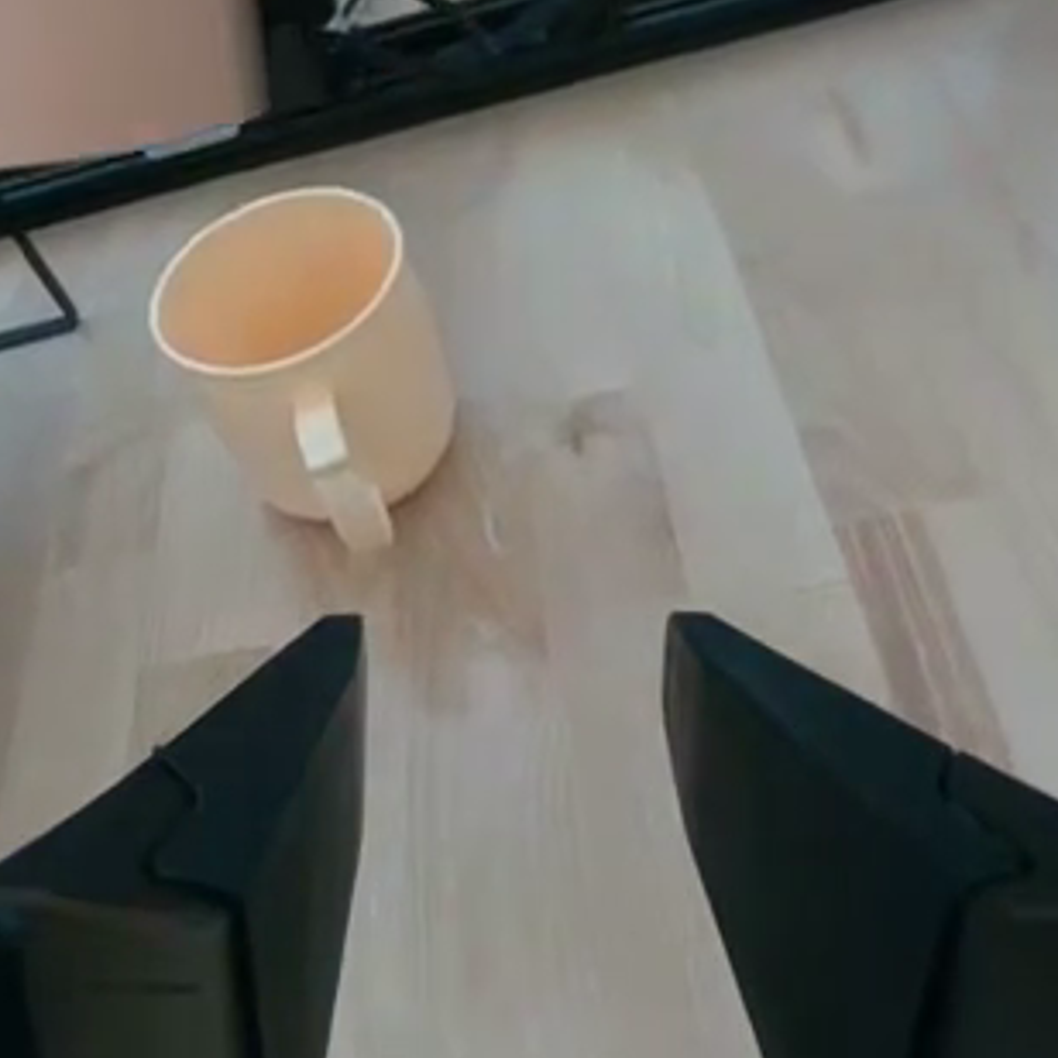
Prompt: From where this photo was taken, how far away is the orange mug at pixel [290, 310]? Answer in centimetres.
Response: 40.4 cm from the camera.

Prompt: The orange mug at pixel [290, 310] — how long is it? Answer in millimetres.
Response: close to 114 mm

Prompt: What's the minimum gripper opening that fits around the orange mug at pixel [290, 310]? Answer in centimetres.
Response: roughly 7.9 cm

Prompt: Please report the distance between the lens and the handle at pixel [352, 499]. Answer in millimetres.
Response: 336 mm, roughly.

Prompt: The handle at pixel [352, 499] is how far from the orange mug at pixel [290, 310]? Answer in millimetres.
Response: I'd say 99 mm.

